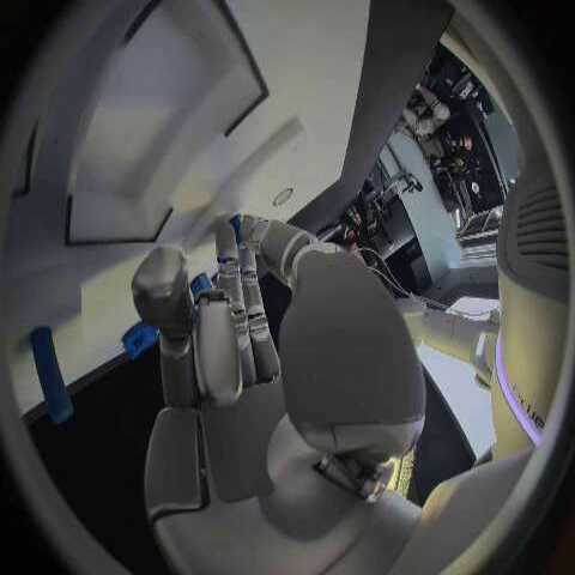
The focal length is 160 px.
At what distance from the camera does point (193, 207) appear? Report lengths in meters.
The depth is 0.081 m.
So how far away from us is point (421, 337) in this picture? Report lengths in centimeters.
Its depth is about 34.5 cm.
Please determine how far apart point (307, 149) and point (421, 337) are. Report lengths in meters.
Estimated: 0.480 m.
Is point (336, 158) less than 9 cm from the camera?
no
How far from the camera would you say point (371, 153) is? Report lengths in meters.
Close to 0.206 m.
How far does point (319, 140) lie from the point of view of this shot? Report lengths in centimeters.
Point (319, 140) sits about 10.6 cm away.
